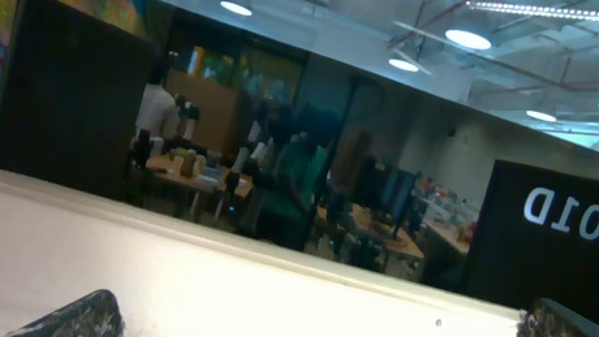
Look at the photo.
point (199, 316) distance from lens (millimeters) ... 929
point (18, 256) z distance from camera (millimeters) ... 898
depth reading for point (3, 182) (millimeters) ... 881
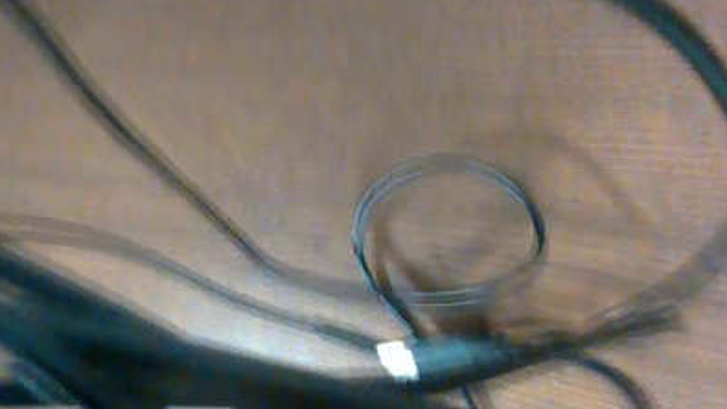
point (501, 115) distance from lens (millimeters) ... 245
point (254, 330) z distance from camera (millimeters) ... 293
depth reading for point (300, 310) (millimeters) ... 281
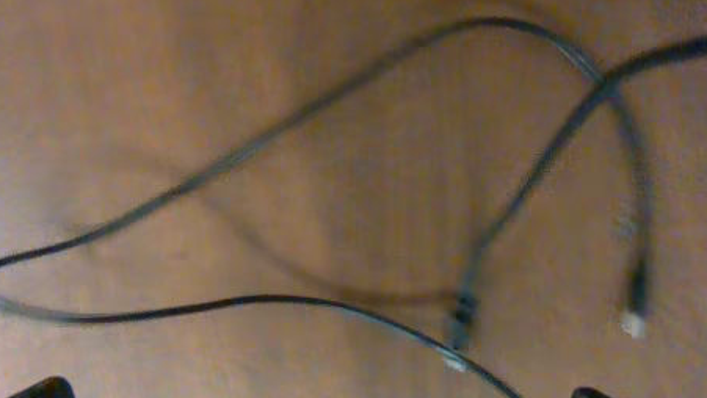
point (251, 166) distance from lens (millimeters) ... 220
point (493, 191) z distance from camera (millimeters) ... 217
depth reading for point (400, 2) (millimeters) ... 222
